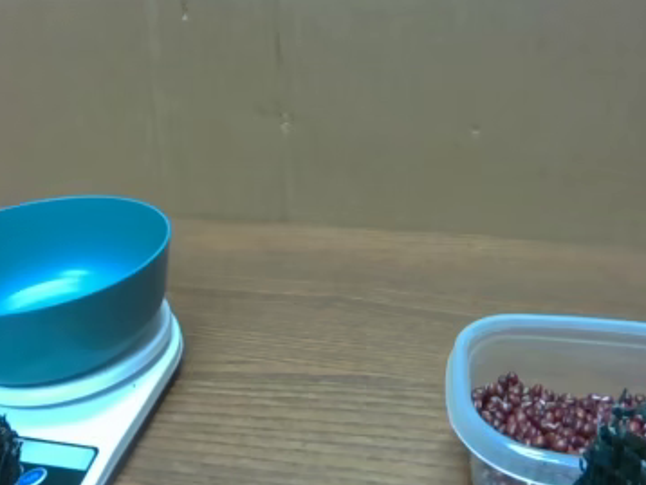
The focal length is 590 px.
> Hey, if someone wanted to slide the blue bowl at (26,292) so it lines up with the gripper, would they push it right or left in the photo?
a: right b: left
a
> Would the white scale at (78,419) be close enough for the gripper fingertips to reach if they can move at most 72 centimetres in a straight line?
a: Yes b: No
a
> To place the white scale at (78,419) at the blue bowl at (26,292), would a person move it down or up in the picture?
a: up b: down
a
